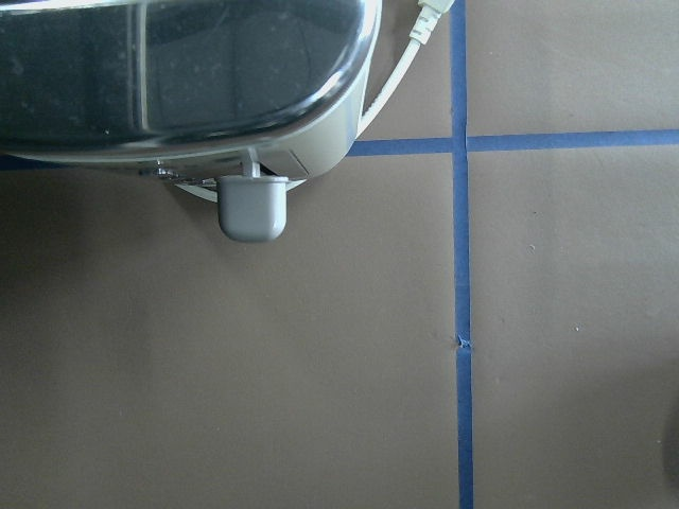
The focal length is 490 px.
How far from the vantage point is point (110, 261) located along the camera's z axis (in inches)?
13.32

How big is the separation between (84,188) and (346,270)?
0.187 metres

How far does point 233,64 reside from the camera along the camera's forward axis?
0.481ft

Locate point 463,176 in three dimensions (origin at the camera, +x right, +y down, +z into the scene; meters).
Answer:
(0.083, -0.054, 0.331)

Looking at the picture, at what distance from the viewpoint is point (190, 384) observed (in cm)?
34.4

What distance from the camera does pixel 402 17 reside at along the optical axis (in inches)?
12.68

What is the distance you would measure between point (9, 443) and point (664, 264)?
0.474 meters

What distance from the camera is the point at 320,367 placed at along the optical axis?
0.342 m

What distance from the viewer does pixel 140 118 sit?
14.9 cm

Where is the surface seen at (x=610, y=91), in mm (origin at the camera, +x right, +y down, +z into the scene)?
(180, -109, 325)

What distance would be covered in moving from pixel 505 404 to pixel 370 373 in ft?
0.315

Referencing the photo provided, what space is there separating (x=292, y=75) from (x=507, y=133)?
22.3 centimetres

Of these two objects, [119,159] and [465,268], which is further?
[465,268]

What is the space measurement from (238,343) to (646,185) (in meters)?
0.297

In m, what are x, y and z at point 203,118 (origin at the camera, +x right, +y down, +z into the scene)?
(-0.041, -0.042, 0.150)

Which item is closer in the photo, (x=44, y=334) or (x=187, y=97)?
(x=187, y=97)

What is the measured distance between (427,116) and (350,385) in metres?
0.191

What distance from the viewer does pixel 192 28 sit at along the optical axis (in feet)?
0.476

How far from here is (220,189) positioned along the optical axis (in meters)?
0.196

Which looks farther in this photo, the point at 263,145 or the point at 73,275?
the point at 73,275

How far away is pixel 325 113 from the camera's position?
15.7cm
